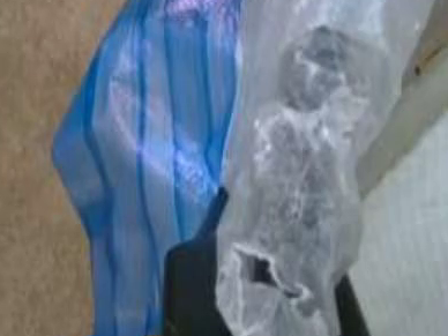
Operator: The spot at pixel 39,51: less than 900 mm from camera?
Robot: yes
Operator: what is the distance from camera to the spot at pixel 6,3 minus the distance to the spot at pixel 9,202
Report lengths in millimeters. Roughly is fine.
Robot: ~111 mm
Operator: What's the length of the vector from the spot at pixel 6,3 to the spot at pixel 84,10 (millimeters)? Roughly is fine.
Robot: ~80 mm
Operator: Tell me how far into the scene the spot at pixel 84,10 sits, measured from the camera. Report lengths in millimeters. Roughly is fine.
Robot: ~602 mm
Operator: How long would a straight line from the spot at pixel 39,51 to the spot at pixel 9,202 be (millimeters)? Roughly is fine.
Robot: ~142 mm
